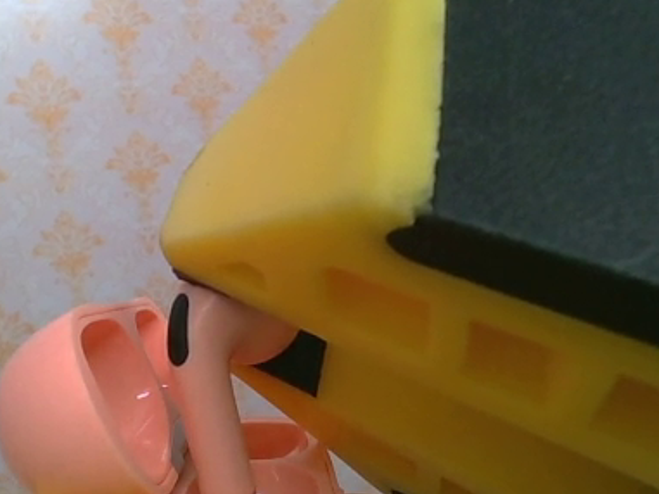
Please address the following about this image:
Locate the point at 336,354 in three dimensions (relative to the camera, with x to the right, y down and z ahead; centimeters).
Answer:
(0.1, 1.4, 8.8)

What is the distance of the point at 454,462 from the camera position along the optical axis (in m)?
0.079

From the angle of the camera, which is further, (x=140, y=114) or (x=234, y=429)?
(x=140, y=114)

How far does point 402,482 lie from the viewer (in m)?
0.094

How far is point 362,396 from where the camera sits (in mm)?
85

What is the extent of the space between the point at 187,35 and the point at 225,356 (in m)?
0.580

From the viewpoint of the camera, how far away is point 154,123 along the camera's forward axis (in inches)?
23.13

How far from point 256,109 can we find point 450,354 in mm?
32

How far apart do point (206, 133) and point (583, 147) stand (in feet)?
1.955

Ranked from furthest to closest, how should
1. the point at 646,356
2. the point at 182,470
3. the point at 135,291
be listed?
1. the point at 135,291
2. the point at 182,470
3. the point at 646,356

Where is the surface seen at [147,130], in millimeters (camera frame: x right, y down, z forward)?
(-158, -102, 583)

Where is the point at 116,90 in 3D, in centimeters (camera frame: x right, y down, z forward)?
(-18.0, -13.3, 56.5)

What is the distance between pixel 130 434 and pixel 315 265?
36 millimetres

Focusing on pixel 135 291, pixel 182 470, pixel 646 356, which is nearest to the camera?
pixel 646 356

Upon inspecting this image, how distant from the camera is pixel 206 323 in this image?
0.072 m

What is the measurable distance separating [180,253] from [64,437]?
0.073ft

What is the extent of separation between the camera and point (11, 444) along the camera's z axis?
60 millimetres

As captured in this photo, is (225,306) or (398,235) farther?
(225,306)

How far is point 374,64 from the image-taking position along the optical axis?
0.179 feet

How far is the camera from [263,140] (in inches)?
2.56

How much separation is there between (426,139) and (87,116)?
21.73 inches

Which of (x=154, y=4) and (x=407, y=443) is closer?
(x=407, y=443)

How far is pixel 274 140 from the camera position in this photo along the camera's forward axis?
0.063 m
